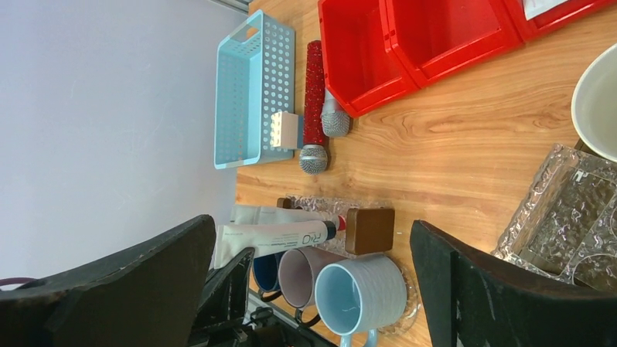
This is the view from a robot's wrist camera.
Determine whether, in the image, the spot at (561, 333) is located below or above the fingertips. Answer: below
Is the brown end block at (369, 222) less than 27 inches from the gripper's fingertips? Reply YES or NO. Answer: YES
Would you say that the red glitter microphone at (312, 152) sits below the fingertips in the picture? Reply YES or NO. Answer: NO
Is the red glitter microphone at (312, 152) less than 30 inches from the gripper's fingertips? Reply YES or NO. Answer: YES
